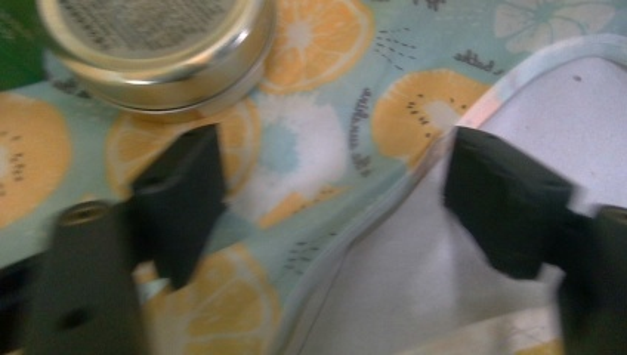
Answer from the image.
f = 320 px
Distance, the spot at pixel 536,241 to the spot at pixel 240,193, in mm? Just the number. 77
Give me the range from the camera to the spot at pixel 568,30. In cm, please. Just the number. 11.5
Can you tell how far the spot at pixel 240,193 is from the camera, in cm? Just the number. 9.9
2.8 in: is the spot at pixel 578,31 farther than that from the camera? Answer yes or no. yes
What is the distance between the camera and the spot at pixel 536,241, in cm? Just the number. 6.6
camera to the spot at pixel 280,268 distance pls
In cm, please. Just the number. 9.2
